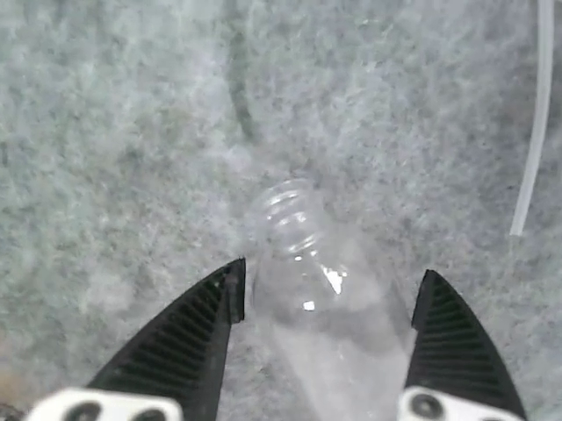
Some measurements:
Camera-to-thin dip tube at (542, 114) range?
In camera coordinates, the thin dip tube at (542, 114) has a depth of 11.9 cm.
What depth does the camera see point (460, 169) at?
Point (460, 169) lies at roughly 12.6 cm from the camera.
What's the camera's distance to point (225, 205)?
From where the picture was taken, point (225, 205) is about 12.9 cm away.
Which object lies further away from the lens, point (397, 198) or point (176, 51)?
Ranking point (397, 198) and point (176, 51) by depth, the farther comes out as point (397, 198).
I need the actual distance from point (330, 53) to the thin dip tube at (542, 114), not the on-screen one.
The distance separating point (330, 53) and the thin dip tube at (542, 114) is roughly 6.6 cm.
How far does point (176, 51) sit from point (525, 322)?
Straight-line distance, point (525, 322) to point (176, 51): 15.5 cm.
Where along the depth axis is point (525, 322), counting from the camera?
Point (525, 322) is at a depth of 15.2 cm.
Looking at this photo, what's the depth of point (525, 106)?
The camera sees point (525, 106) at a depth of 11.8 cm.
